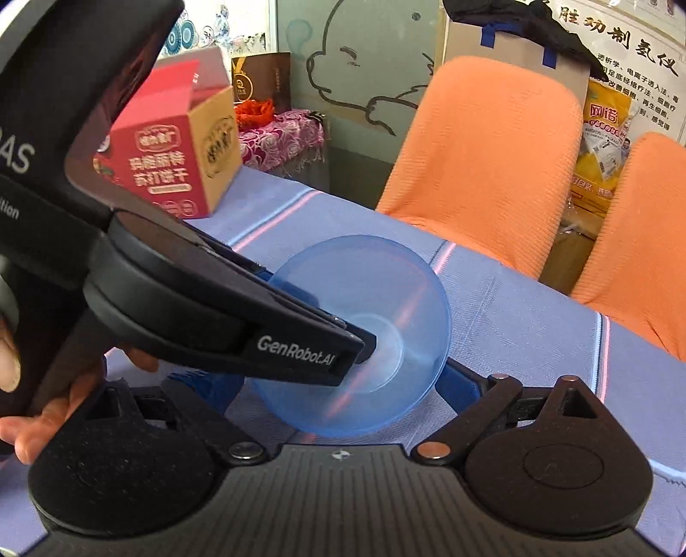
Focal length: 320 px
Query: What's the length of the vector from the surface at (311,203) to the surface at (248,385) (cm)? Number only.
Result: 19.5
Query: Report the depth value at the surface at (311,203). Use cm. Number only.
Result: 30.9
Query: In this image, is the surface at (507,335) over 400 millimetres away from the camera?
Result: no
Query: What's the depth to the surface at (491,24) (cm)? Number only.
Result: 58.4
